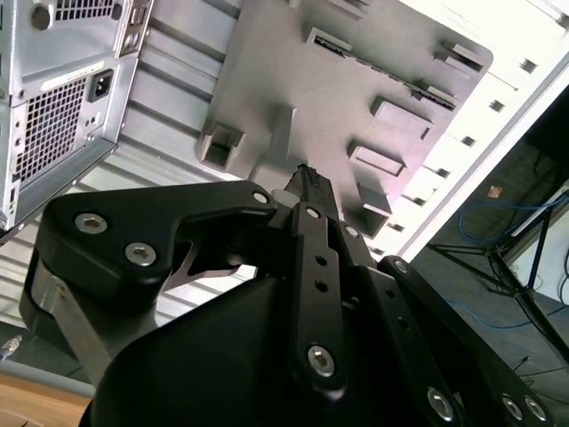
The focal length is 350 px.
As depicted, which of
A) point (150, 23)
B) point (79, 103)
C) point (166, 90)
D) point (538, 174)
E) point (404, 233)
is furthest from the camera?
point (538, 174)

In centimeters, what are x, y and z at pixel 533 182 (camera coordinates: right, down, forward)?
(90.9, -10.1, 126.5)

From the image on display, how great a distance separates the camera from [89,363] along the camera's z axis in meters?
0.071

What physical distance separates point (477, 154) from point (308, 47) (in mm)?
204

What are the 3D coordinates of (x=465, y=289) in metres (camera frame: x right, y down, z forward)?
(0.813, 0.353, 1.563)

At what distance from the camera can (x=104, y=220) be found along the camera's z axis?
79 millimetres

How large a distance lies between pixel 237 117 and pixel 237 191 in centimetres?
24.5

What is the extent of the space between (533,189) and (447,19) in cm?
125.8

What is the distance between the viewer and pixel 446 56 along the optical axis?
0.288 meters

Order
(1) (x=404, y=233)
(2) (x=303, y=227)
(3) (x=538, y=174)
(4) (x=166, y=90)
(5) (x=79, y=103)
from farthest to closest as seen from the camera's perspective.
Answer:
(3) (x=538, y=174), (1) (x=404, y=233), (4) (x=166, y=90), (5) (x=79, y=103), (2) (x=303, y=227)

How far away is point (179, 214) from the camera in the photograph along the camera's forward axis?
0.092 meters

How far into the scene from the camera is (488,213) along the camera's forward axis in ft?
4.432

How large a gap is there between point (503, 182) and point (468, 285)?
1.661ft

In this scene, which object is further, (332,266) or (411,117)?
(411,117)

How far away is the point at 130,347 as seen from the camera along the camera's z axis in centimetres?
6.0

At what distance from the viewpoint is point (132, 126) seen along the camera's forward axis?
14.13 inches

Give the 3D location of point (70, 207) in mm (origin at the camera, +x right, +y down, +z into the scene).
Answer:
(-47, -1, 78)

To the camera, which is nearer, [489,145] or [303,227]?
[303,227]

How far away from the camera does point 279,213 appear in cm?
12.7

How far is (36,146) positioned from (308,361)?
0.264 m

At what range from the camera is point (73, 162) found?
30.2cm

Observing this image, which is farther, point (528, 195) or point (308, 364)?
point (528, 195)

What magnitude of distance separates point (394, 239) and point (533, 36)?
0.772 feet
